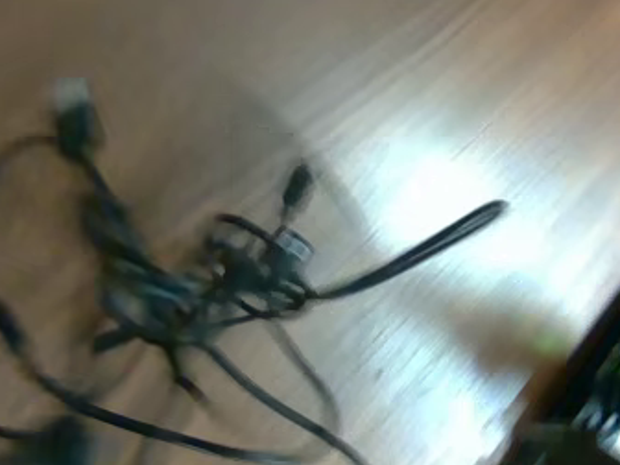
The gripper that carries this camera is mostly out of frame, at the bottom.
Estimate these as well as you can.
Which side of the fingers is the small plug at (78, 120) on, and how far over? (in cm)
Around 12 cm to the left.

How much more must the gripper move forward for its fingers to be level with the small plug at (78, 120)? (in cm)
The small plug at (78, 120): 21 cm.

